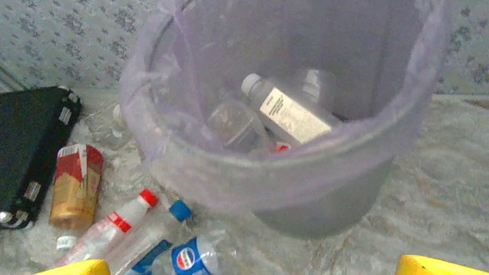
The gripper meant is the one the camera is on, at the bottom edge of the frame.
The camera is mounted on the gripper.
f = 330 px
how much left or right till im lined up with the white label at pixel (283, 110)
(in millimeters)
39mm to the right

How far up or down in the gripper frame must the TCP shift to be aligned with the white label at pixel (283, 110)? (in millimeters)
49mm down

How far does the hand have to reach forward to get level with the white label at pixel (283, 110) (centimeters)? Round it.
30cm

